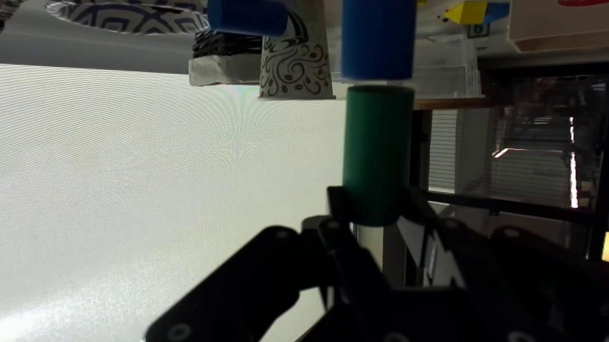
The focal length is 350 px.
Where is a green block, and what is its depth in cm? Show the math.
Pixel: (378, 147)
Opposite edges: (372, 226), (381, 85)
Span in the image = √((381 - 372)² + (226 - 85)²) = 141 px
Physical span ≈ 6.0 cm
Distance = focal length · physical span / span in the image = 350 · 6.0 / 141 = 14.9 cm
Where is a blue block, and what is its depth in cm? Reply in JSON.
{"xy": [378, 40], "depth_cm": 13.3}
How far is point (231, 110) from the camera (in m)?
0.795
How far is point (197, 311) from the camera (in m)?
0.086
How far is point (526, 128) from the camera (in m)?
1.265
